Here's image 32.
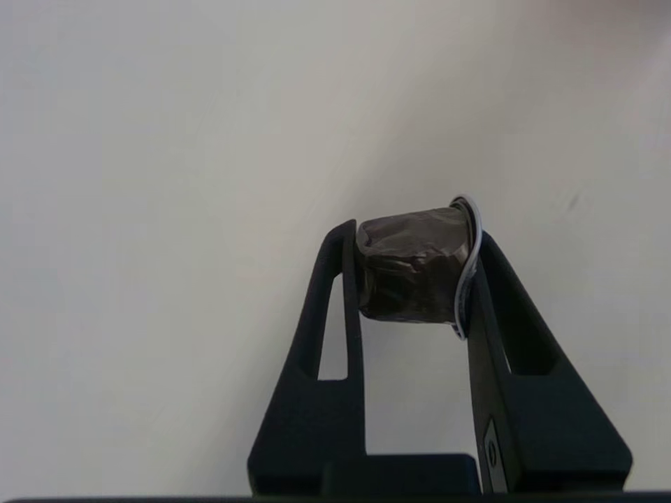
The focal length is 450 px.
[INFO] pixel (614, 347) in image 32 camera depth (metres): 0.198
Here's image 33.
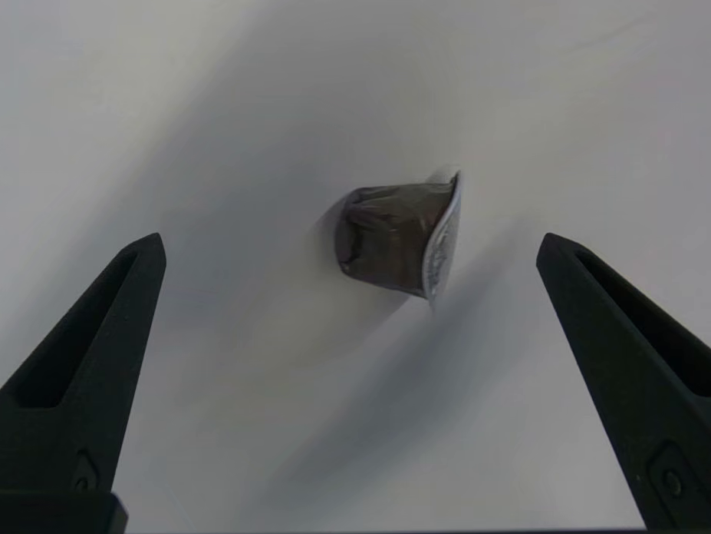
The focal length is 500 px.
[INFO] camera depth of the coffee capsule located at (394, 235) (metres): 0.114
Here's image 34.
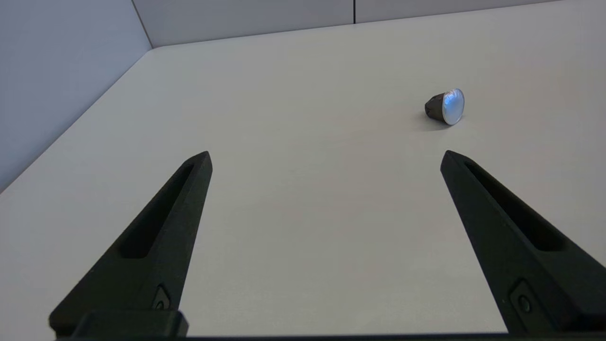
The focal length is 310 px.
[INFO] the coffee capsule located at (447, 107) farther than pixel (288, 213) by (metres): 0.053
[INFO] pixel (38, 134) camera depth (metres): 0.373
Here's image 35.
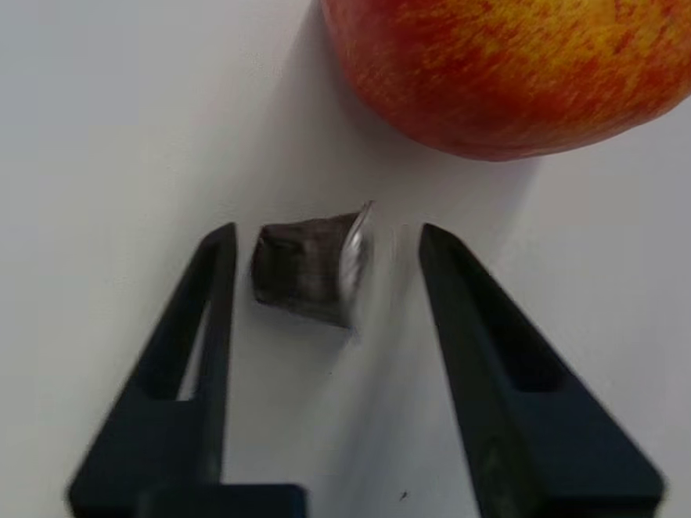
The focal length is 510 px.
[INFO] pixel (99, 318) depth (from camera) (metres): 0.128
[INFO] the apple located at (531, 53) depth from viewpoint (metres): 0.077
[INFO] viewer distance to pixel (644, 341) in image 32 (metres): 0.197
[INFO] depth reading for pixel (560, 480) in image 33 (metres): 0.193
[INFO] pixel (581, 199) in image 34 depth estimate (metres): 0.220
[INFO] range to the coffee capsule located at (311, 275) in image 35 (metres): 0.118
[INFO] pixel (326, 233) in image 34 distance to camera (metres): 0.225
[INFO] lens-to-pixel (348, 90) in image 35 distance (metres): 0.136
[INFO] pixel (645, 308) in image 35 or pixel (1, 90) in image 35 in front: pixel (1, 90) in image 35
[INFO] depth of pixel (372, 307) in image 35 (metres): 0.143
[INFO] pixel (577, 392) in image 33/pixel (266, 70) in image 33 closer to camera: pixel (266, 70) in image 33
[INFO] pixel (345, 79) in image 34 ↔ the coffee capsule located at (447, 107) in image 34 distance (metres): 0.158
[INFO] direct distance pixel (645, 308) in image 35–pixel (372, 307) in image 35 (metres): 0.085
